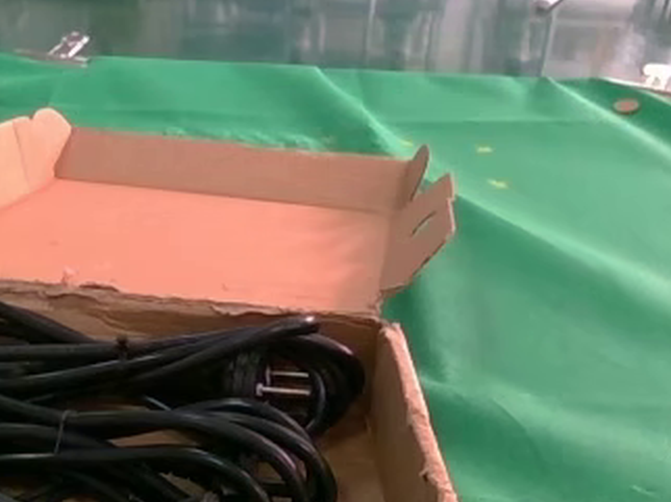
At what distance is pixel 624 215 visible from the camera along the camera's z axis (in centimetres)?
52.6

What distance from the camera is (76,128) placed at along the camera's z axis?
0.545 m

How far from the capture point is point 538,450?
34.2 centimetres

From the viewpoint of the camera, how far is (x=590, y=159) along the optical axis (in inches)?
23.34

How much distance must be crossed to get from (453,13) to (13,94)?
2.898 metres

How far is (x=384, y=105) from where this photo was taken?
2.164ft

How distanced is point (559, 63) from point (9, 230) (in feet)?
8.944

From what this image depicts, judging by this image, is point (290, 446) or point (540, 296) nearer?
point (290, 446)

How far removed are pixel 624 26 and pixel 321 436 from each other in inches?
130.08

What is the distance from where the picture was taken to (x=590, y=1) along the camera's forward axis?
3533 mm

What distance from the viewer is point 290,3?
3.389 metres

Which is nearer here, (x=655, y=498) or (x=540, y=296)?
(x=655, y=498)

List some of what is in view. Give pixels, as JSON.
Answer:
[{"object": "cables", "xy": [65, 488]}]

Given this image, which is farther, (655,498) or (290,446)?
(655,498)

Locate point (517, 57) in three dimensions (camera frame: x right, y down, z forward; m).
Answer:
(0.624, -0.672, 2.938)

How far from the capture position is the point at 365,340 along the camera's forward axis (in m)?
0.339

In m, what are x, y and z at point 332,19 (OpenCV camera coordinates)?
(-0.018, -0.911, 3.255)
